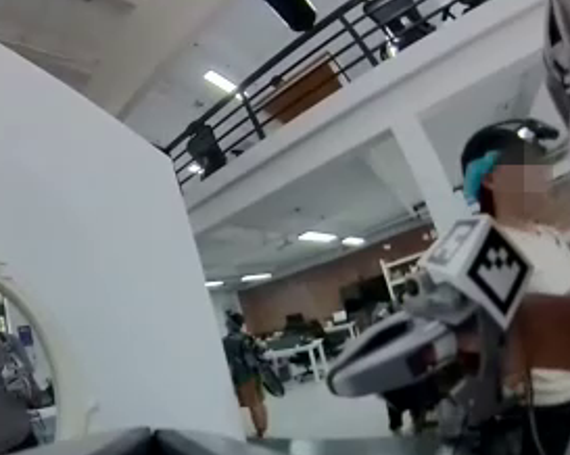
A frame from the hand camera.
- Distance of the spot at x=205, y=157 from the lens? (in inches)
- about 134.5 inches
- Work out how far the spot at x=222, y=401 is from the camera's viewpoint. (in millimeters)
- about 1005 millimeters
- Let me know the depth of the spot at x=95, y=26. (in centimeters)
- about 351.5 centimeters
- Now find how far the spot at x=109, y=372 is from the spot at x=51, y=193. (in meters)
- about 0.517 meters
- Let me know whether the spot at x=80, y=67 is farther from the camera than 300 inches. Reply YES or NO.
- NO
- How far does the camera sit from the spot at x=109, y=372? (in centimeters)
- about 63.7 centimeters
